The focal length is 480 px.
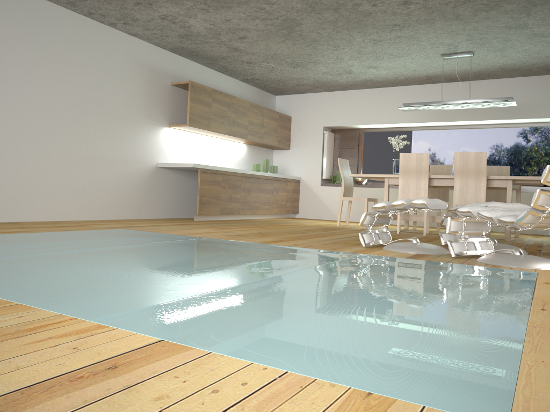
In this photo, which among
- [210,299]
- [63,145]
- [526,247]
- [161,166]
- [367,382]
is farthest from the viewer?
[161,166]

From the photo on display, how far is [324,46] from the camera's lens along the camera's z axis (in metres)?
6.41

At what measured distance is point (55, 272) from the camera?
2.16m

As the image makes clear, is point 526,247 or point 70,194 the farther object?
point 70,194

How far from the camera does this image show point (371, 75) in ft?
25.5

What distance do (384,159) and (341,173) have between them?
86.5 inches

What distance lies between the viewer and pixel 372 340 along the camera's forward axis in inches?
52.4

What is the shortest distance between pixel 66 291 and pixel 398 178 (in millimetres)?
5173

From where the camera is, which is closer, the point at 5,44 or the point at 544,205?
the point at 544,205

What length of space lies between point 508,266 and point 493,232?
4.68 meters

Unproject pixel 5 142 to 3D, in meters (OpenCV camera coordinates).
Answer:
(-2.79, -0.51, 4.92)

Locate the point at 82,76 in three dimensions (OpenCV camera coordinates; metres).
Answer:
(-2.30, -1.38, 5.70)

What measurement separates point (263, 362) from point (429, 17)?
5.06 meters

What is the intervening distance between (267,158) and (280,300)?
305 inches

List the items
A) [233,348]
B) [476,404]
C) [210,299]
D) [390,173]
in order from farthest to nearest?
[390,173] → [210,299] → [233,348] → [476,404]

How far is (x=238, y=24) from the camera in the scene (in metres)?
5.73

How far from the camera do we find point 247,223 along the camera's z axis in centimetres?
672

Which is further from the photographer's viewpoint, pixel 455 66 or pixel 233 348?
pixel 455 66

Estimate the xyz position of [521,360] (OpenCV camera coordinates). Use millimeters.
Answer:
(632, 433, 1219)

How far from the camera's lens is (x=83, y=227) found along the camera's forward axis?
478 centimetres

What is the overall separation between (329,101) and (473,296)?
7.37m

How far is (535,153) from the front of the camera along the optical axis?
7.71 meters

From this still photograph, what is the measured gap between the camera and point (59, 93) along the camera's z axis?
17.8 ft
